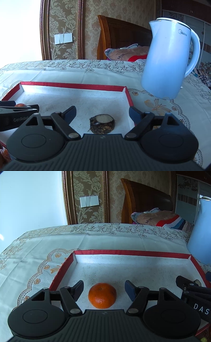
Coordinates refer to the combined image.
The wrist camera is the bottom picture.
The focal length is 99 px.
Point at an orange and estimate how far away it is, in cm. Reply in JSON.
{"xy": [102, 295], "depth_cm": 13.3}
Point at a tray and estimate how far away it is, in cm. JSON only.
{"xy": [132, 253], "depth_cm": 21.7}
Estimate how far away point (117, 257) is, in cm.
22.2
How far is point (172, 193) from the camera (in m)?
1.721
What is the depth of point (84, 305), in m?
0.152
